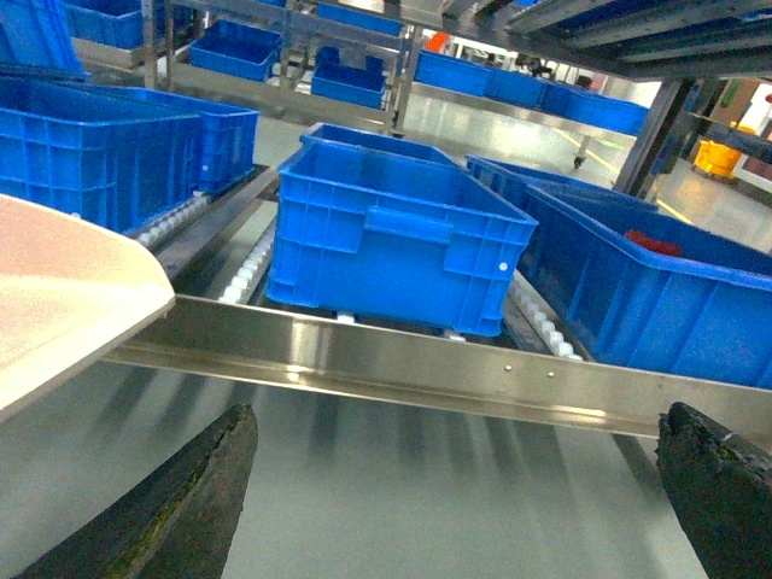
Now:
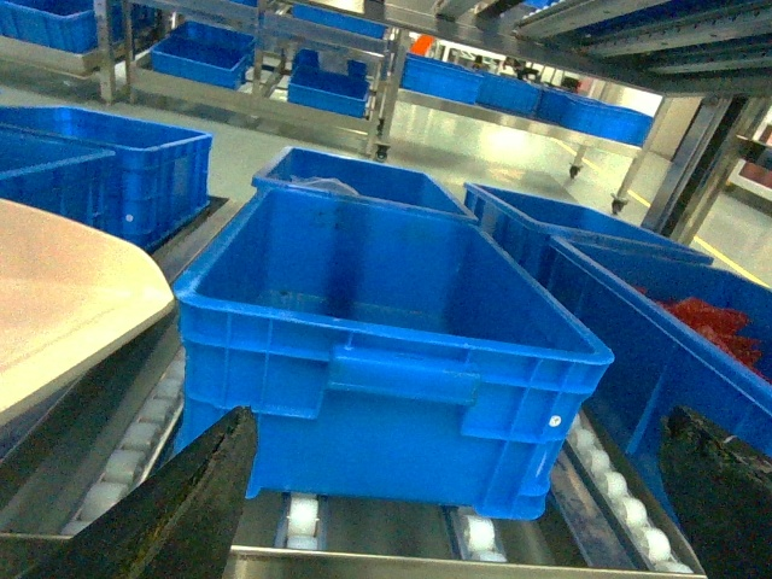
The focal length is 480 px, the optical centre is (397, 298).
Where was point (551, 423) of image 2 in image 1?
[500, 267]
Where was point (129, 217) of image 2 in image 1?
[205, 167]
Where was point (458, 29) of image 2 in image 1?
[460, 26]
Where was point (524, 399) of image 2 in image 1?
[481, 247]
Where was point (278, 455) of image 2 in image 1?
[332, 280]
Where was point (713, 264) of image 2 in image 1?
[658, 211]
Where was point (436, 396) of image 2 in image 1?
[427, 237]
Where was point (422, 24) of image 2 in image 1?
[431, 22]
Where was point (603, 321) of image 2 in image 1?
[558, 238]
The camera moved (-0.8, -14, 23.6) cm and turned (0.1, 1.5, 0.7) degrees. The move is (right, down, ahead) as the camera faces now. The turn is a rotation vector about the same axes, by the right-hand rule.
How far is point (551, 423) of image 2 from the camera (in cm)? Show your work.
In image 1: (500, 267)
Lens distortion: small
Without the rotation = (500, 267) rotated by (-0.1, -1.5, -0.7) degrees = (487, 267)
Shift in y = 267 - 423 = -156 px
Pixels from centre = 267 - 298 = -31 px
Depth = (focal length * move down - pixels from centre * move ahead) / shift = (480 * (-14) - (-31) * 23.6) / (-156) = (-6720 - (-731.6)) / (-156) = -5988.4 / (-156) = 38.4 cm
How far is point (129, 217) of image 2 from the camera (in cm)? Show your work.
In image 1: (205, 167)
Lens distortion: small
Without the rotation = (205, 167) rotated by (-0.1, -1.5, -0.7) degrees = (189, 169)
Shift in x = 189 - 129 = 60 px
Pixels from centre = 189 - 397 = -208 px
Depth = (focal length * move right - pixels from centre * move ahead) / shift = (480 * (-0.8) - (-208) * 23.6) / 60 = (-384 - (-4908.8)) / 60 = 4524.8 / 60 = 75.4 cm
